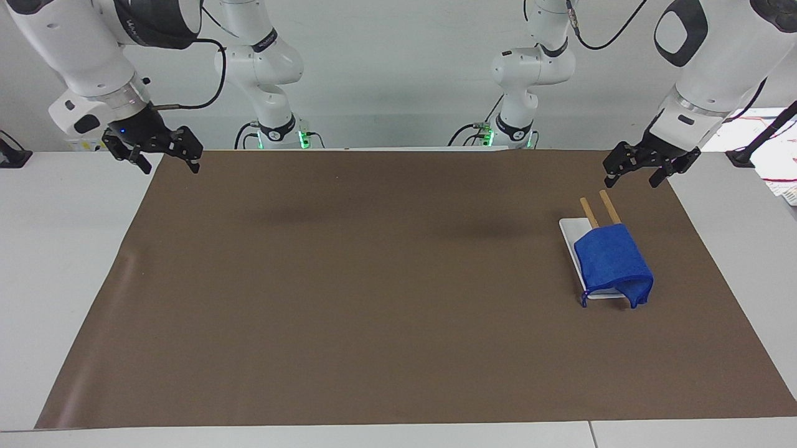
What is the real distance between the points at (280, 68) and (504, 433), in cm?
107.4
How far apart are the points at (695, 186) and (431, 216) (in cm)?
84.2
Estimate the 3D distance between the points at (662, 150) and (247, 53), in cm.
102.9
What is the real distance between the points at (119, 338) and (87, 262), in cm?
25.8
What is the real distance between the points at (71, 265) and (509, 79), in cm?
128.7
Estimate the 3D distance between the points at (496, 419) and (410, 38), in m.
1.434
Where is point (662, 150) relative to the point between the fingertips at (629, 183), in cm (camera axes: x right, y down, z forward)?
-1.7, -4.3, -12.0
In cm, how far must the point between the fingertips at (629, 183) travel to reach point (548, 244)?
32.5
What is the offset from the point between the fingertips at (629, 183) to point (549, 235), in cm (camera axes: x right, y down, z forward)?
-3.5, 11.0, 30.8
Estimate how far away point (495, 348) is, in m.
0.876
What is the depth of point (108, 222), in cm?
105.6
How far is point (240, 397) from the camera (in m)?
0.805
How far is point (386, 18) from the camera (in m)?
1.508
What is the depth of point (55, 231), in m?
1.037
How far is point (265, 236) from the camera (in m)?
1.041
